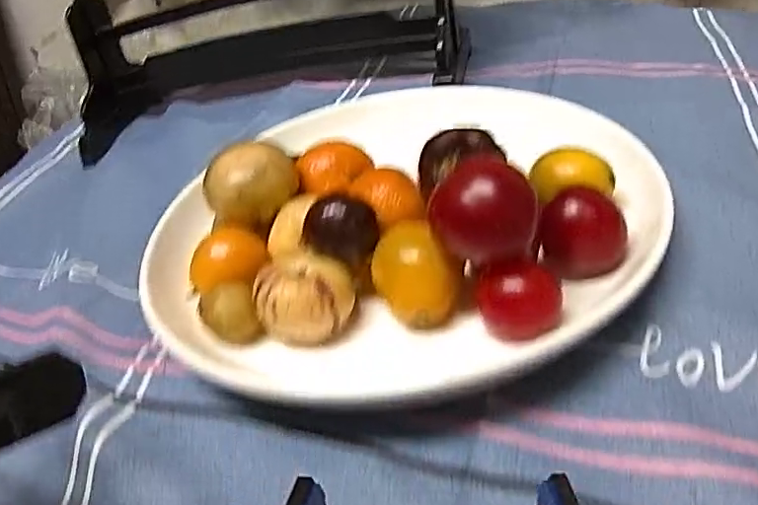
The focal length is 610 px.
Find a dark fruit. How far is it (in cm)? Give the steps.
Pixel: (482, 209)
Edges: (446, 177), (527, 250)
Apparent size = sqrt((527 - 446)^2 + (250 - 177)^2) = 109 px
Real size: about 4.0 cm
Depth = focal length * real size / apparent size = 610 * 4.0 / 109 = 22.4 cm
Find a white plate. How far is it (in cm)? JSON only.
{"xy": [531, 120], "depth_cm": 33.7}
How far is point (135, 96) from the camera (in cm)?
51.7
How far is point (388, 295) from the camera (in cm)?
24.2
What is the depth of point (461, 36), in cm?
47.5
